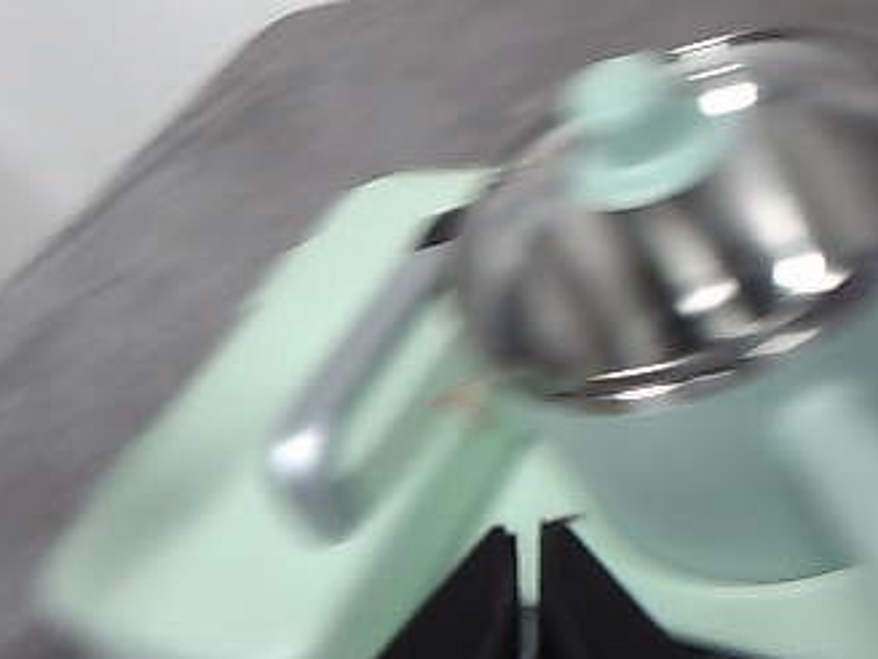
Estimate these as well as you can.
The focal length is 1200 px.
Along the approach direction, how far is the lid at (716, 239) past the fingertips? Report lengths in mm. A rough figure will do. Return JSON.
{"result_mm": 222}
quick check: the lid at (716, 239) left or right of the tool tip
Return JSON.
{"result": "right"}
